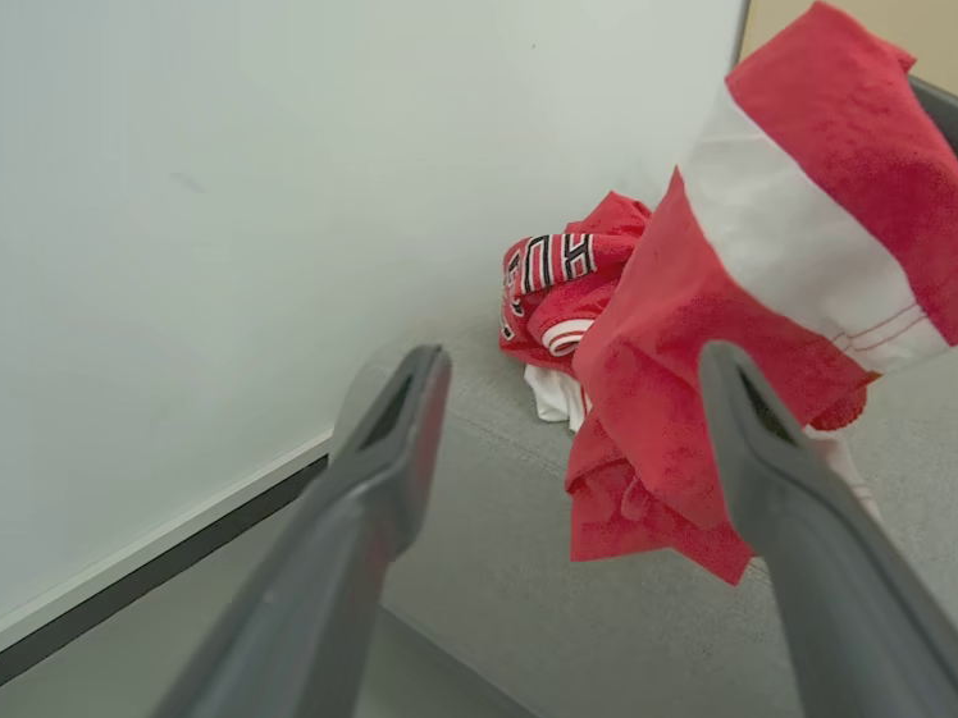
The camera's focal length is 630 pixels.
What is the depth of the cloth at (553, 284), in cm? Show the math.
Actual size ~ 12.4 cm
Edge pixels: (517, 357), (588, 215)
Size in the image = sqrt((588 - 517)**2 + (357 - 215)**2) = 159 px
Depth = focal length * actual size / size in the image = 630 * 12.4 / 159 = 49.1 cm
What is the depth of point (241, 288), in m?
0.67
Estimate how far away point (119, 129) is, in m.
0.53
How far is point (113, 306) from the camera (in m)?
0.56
